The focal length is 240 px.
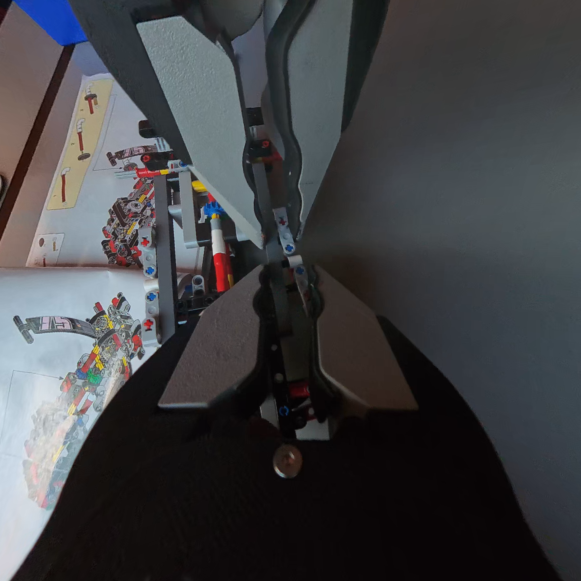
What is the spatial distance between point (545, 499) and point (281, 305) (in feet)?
0.572

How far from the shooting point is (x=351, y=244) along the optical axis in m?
0.186

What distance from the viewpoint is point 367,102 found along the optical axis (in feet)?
0.702

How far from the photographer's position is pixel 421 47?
21.6cm

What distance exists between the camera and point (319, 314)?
99 mm

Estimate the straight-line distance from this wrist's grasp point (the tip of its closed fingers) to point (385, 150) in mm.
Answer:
135

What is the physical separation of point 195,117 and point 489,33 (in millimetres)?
281

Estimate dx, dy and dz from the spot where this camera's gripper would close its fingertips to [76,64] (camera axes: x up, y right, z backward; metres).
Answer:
(0.277, -0.276, -0.162)

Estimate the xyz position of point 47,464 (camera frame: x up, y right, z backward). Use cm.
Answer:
(-12.6, -17.6, -17.6)

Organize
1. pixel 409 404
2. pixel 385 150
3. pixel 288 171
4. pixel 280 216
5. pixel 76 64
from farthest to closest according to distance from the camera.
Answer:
pixel 76 64 > pixel 385 150 > pixel 280 216 > pixel 288 171 > pixel 409 404

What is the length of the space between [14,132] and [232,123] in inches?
16.20

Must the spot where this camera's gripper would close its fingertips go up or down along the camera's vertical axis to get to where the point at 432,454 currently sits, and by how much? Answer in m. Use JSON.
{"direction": "down", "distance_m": 0.051}

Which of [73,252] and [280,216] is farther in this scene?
[73,252]

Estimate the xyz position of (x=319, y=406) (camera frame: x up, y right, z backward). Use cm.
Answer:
(-3.6, 0.9, -7.7)

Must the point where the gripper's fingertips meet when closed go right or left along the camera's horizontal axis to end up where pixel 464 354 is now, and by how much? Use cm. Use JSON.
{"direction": "right", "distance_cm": 11.0}

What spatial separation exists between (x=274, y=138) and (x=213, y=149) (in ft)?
0.334

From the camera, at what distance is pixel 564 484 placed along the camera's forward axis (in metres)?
0.130

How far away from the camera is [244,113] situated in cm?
9.1

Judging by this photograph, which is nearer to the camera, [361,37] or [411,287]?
[361,37]

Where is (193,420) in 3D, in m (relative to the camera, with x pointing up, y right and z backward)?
(-0.032, -0.024, -0.061)

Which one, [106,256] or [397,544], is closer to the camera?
[397,544]

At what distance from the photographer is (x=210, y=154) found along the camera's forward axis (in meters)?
0.098

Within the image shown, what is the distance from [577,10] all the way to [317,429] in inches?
15.04

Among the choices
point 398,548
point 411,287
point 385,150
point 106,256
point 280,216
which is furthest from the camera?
point 106,256

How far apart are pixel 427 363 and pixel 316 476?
0.159 feet

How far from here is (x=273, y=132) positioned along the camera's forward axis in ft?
0.568

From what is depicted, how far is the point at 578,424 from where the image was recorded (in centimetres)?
13.5
